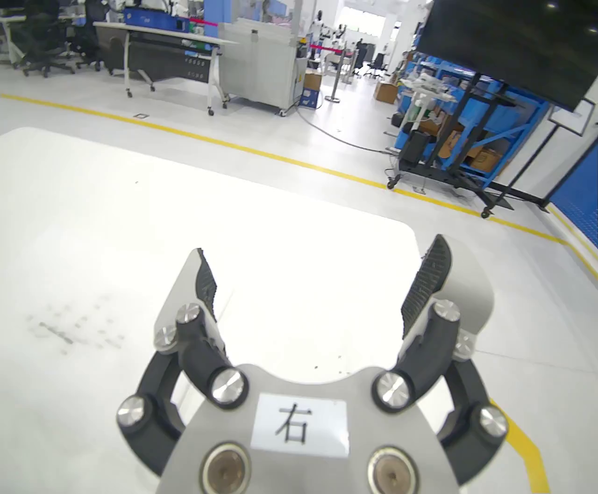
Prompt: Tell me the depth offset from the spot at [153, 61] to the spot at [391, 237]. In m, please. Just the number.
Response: -1.85

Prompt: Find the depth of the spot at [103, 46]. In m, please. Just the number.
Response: 2.48

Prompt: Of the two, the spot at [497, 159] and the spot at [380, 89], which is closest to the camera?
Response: spot at [497, 159]

